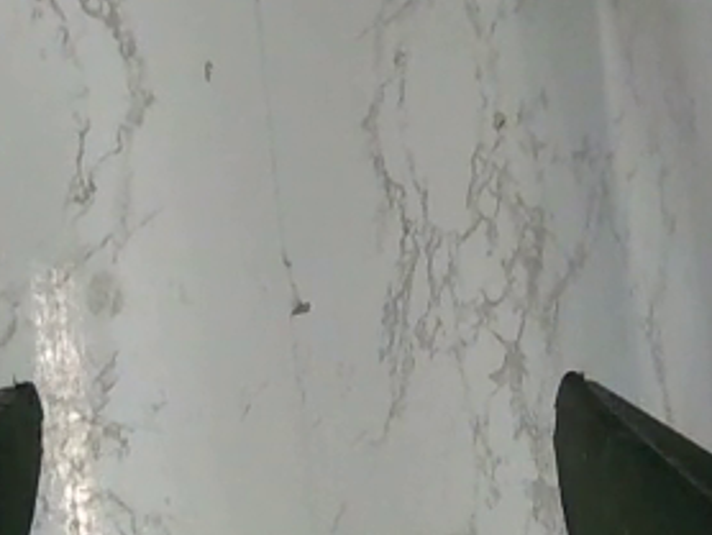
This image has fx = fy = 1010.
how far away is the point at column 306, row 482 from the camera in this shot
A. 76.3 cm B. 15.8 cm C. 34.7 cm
C

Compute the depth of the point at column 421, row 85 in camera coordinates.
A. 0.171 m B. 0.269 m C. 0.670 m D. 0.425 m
D

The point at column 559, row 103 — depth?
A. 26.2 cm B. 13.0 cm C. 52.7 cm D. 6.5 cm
C

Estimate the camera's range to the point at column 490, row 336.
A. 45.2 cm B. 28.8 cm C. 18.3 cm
A

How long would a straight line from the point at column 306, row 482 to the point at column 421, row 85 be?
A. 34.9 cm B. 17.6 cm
B

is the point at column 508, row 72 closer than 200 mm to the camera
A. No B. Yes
A

